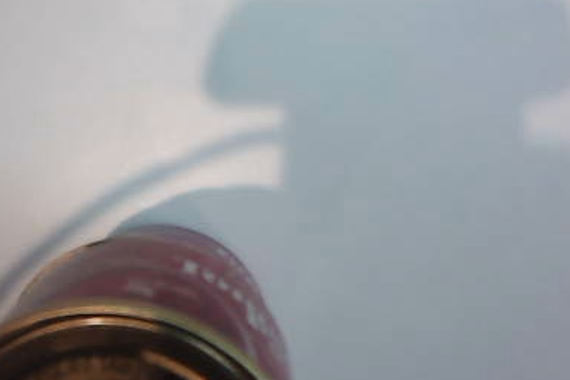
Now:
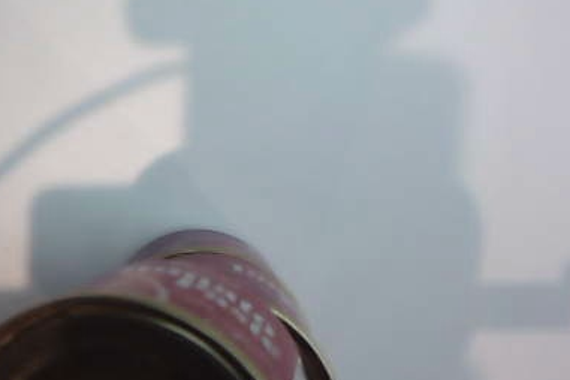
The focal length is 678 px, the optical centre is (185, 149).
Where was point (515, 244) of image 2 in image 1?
out of view
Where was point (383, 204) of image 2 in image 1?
[502, 182]
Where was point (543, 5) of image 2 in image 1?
out of view
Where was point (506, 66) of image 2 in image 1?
out of view
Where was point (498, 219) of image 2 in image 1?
out of view
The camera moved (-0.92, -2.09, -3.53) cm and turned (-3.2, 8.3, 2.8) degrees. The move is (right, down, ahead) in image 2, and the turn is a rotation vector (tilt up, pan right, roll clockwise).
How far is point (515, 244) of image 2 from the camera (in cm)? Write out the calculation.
Match in image 1: out of view, so can't triangulate
Estimated depth ≈ 20.5 cm
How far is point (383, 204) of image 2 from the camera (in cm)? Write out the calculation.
Match in image 1: (502, 182)
Lens distortion: small
Without the rotation = (502, 182) rotated by (3.2, -8.3, -2.8) degrees = (389, 131)
Parallax in y = 131 - 204 = -73 px
Pixels from centre = 131 - 149 = -18 px
Depth = (focal length × move down - pixels from centre × move ahead) / parallax = (678 × (-2.09) - (-18) × (-3.53)) / (-73) = (-1417.02 - 63.54) / (-73) = -1480.56 / (-73) = 20.3 cm
